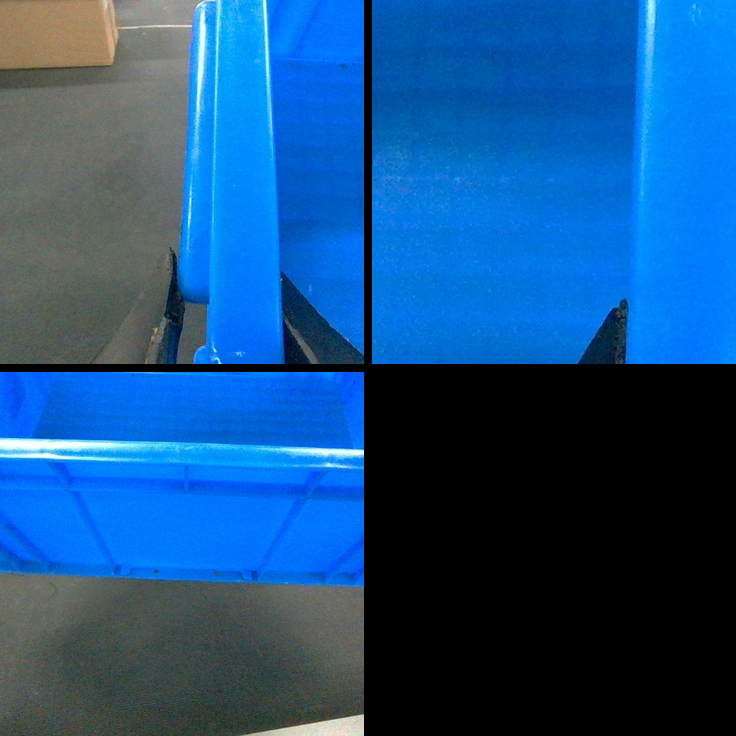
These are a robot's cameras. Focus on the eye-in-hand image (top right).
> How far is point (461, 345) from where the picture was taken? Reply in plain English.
The distance between the lens and point (461, 345) is 222 millimetres.
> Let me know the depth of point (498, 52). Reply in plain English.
From where the picture was taken, point (498, 52) is about 247 millimetres away.
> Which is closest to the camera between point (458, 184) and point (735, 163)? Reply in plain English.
Of point (458, 184) and point (735, 163), the camera is closer to point (735, 163).
